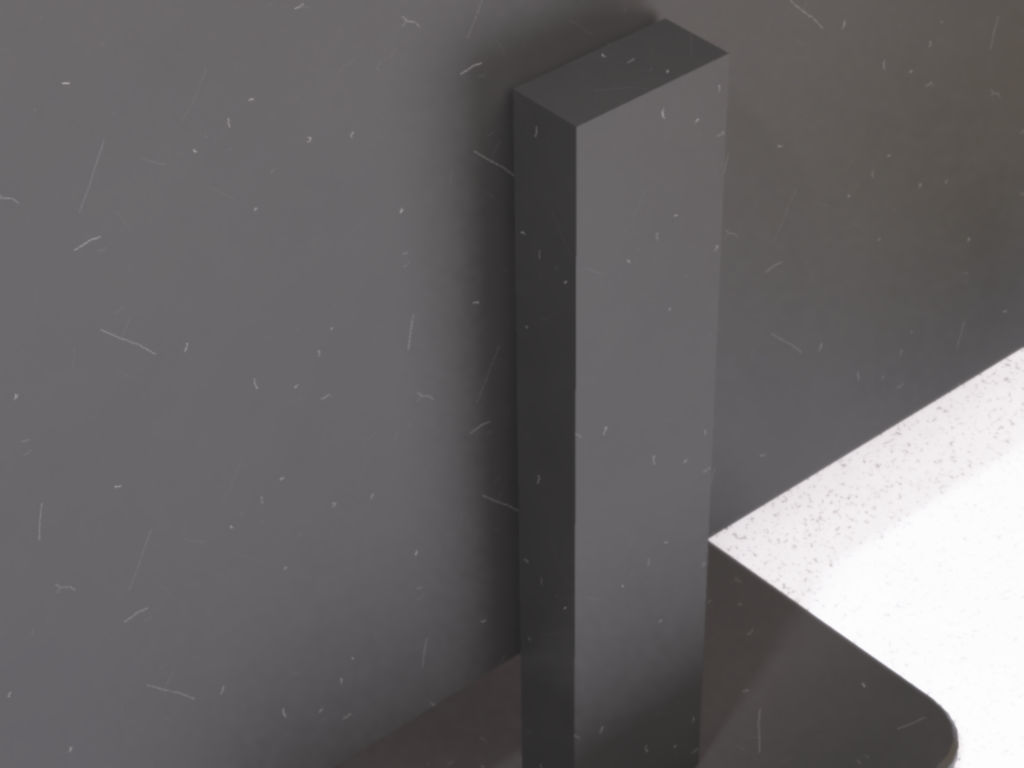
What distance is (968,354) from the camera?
94.2cm

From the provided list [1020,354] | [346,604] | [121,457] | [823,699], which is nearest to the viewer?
[121,457]

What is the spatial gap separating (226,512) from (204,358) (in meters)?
0.052

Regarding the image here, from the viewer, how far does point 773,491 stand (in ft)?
2.947

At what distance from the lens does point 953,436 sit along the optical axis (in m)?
1.045

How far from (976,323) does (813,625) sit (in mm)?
119

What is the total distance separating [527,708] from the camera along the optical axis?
2.796 ft

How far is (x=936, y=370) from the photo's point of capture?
93.2cm

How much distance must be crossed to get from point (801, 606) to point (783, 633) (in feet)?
0.051

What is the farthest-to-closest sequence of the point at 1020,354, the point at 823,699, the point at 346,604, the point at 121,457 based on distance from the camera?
the point at 1020,354 → the point at 823,699 → the point at 346,604 → the point at 121,457

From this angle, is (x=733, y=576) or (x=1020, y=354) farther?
(x=1020, y=354)

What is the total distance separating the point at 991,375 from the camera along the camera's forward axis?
1075 millimetres

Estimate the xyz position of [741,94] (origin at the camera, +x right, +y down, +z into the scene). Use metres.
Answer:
(0.066, -0.084, 0.787)

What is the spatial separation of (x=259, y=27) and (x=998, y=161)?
332 millimetres

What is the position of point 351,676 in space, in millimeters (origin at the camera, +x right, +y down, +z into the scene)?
(-47, 85, 791)

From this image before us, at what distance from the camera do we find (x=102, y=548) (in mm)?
696

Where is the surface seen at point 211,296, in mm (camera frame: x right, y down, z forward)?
(-75, -22, 680)

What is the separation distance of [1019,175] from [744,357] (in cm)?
12.9

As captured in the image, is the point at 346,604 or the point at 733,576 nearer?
the point at 346,604

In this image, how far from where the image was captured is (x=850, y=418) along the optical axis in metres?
0.909

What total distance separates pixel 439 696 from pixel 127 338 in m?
0.204

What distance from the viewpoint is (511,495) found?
803 millimetres

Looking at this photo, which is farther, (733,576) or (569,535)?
(733,576)
